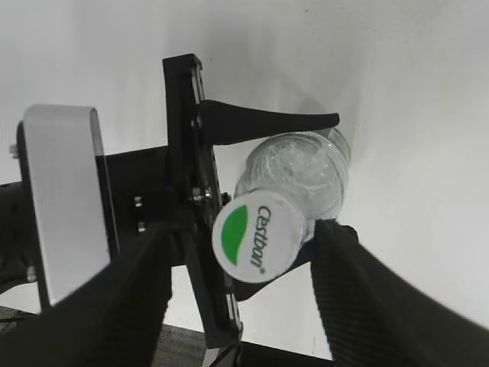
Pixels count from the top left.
Along the tool axis, the cap at column 256, row 238 sits beyond the tool tip by 1.4 cm.
To be in line with the cap at column 256, row 238, the fingertips should slide 0.5 cm right.
